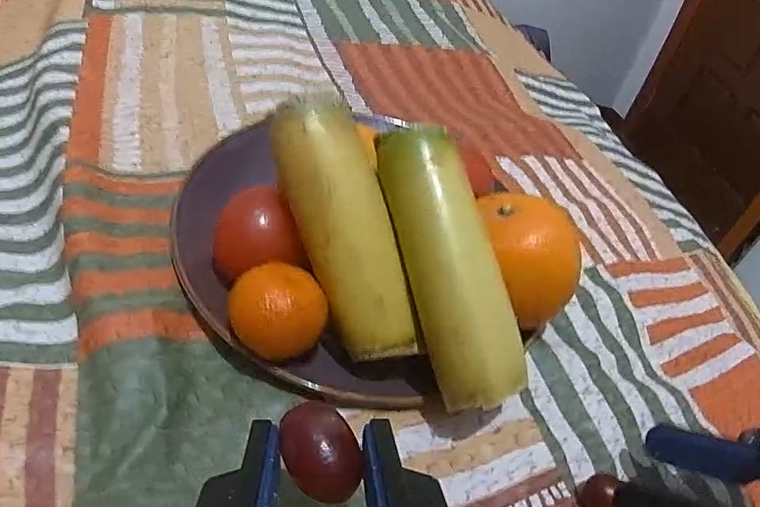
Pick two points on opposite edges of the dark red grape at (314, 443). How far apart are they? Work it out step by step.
True size ~ 2.8 cm
Edge pixels: (293, 407), (349, 500)
Size in the image = sqrt((349 - 293)**2 + (500 - 407)**2) = 109 px
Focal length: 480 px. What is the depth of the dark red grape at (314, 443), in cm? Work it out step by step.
Depth = focal length * true size / size in the image = 480 * 2.8 / 109 = 12.3 cm
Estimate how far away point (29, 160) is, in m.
0.253
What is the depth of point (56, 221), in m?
0.217
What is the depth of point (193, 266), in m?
0.204
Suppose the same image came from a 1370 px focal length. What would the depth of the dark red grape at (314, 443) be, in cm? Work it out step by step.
Depth = focal length * true size / size in the image = 1370 * 2.8 / 109 = 35.2 cm
